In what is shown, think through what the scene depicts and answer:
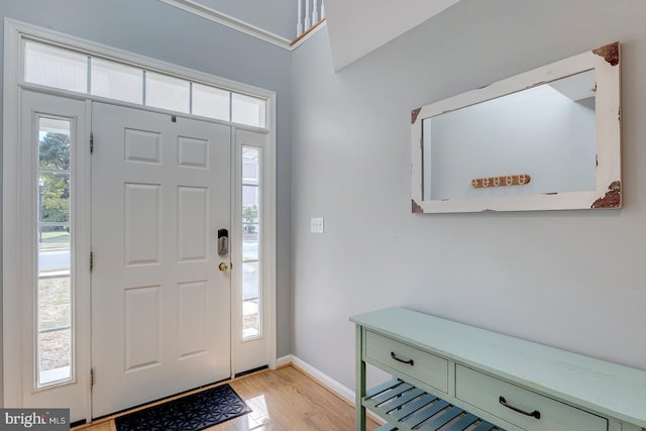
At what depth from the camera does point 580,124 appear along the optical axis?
3.94ft

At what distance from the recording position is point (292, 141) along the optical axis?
2.81 meters

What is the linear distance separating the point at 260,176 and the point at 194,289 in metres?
1.00

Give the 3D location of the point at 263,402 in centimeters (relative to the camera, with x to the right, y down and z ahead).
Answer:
(-40, 126, 222)

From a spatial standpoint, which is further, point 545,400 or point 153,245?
point 153,245

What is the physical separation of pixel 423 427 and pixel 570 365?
63 cm

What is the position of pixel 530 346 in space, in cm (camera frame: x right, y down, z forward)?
(81, 51, 128)

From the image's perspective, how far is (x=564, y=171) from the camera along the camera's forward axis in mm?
1237

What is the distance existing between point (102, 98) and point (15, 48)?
43 cm

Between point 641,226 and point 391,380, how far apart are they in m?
1.37

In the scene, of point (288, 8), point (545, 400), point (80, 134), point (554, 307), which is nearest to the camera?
point (545, 400)

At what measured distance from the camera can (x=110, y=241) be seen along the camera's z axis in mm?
2049

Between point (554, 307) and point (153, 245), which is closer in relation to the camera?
point (554, 307)

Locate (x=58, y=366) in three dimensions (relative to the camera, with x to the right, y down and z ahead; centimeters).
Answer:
(-155, 89, 193)

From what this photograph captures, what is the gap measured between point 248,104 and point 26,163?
1.47 m

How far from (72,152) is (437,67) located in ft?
6.94

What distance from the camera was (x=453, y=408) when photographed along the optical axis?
1.53 meters

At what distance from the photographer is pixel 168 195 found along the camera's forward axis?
2.25 meters

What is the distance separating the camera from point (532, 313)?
134cm

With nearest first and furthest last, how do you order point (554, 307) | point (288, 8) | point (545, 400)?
1. point (545, 400)
2. point (554, 307)
3. point (288, 8)

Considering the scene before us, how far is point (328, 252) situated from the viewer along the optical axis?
2418mm

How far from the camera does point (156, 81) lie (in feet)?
7.39

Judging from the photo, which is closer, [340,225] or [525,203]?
[525,203]
